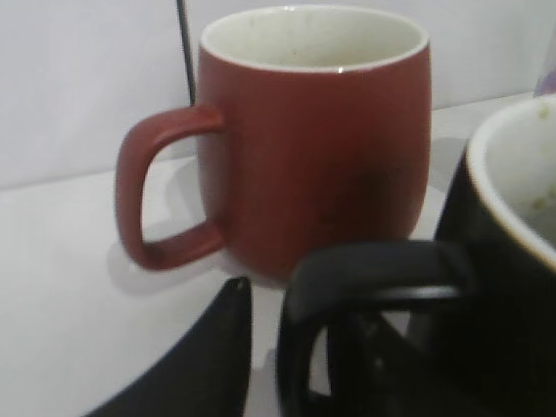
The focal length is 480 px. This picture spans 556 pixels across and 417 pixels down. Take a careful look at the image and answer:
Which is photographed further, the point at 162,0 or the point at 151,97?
the point at 151,97

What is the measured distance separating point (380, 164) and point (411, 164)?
0.018 meters

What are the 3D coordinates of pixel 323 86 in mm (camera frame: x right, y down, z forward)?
(13, -34, 135)

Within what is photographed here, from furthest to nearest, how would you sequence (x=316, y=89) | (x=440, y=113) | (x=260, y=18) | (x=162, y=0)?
1. (x=440, y=113)
2. (x=162, y=0)
3. (x=260, y=18)
4. (x=316, y=89)

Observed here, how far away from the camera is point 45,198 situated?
0.744 feet

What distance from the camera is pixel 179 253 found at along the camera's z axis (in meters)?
0.167

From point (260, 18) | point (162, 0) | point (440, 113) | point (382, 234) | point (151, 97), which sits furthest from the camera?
point (440, 113)

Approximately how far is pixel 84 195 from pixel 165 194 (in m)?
0.038

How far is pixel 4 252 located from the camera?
0.197 meters

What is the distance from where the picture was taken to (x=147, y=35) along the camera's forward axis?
0.728 ft

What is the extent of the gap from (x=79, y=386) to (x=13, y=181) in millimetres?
132

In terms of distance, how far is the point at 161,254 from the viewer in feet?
0.534

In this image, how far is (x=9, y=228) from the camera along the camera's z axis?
0.686ft

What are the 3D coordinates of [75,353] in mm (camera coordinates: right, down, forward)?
(-64, 46, 157)

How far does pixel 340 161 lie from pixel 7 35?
156 mm

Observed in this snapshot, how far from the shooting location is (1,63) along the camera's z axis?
0.680 feet

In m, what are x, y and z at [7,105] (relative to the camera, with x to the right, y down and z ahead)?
(-0.122, -0.047, 0.218)

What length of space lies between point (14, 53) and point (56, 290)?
0.348ft

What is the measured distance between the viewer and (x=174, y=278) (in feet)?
0.601

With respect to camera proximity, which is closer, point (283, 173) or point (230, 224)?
point (283, 173)

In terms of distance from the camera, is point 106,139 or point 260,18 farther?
point 106,139

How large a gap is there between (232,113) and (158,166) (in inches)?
4.49

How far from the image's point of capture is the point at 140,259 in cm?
15.7
